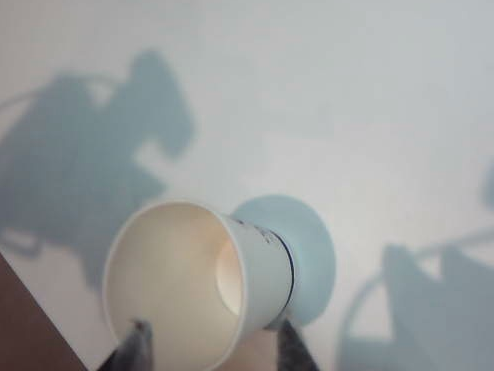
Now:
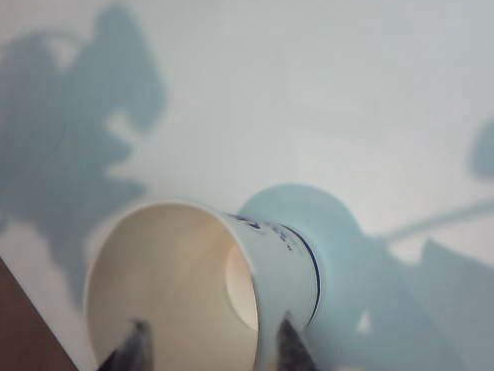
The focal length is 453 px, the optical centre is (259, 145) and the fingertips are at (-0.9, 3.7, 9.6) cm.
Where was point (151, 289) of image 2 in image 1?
[156, 279]
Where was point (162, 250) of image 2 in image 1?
[167, 245]
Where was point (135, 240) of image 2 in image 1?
[147, 234]
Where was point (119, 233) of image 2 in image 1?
[135, 227]
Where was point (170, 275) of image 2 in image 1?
[171, 268]
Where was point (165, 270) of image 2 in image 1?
[168, 263]
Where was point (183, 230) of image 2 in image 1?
[185, 228]
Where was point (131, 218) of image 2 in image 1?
[147, 214]
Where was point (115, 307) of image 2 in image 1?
[126, 295]
